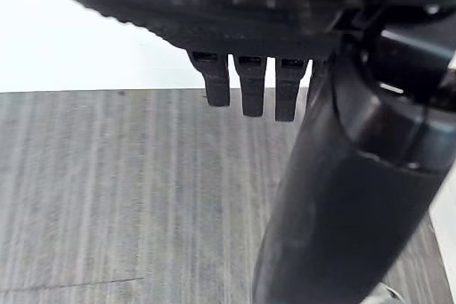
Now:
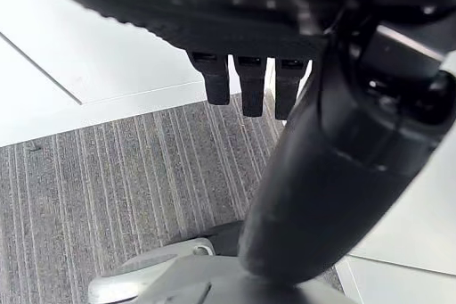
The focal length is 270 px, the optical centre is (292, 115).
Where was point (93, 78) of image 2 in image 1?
hidden
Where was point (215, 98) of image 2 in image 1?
on the gripper
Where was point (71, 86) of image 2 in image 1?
hidden
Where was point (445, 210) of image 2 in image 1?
out of view
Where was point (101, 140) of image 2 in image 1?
hidden
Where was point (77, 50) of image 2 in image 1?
hidden
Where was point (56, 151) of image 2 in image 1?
hidden
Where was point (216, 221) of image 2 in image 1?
hidden
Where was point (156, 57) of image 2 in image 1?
hidden
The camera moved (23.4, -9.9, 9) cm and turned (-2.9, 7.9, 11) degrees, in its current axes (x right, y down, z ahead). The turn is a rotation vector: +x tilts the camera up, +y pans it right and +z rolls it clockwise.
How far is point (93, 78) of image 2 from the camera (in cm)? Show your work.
Match in image 1: hidden, so can't triangulate
Depth by eye ≈ 49.6 cm
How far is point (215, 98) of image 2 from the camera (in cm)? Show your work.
Match in image 1: it moves with the camera, so can't triangulate
Depth by eye ≈ 14.7 cm
